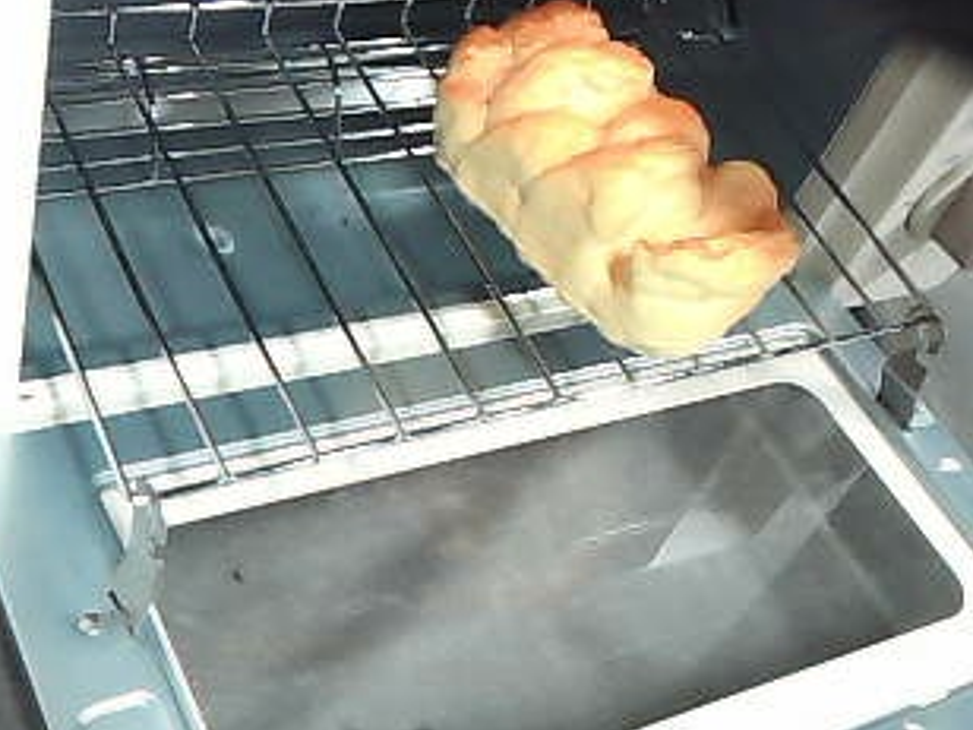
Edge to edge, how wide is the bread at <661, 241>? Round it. 6 cm
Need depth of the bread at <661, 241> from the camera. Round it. 36 cm
